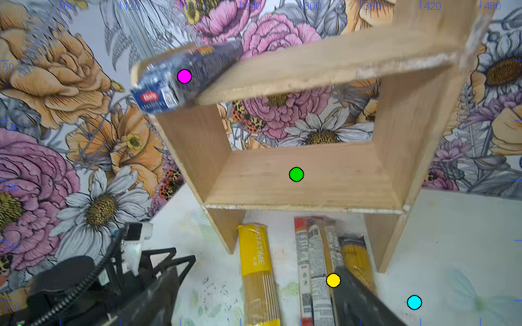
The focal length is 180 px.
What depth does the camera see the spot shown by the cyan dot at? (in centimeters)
about 37.4 cm

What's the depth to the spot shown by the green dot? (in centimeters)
about 41.1 cm

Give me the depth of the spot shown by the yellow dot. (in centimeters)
about 9.5 cm

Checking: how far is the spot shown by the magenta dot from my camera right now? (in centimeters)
about 21.9 cm

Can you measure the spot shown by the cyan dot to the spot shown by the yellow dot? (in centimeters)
about 44.5 cm

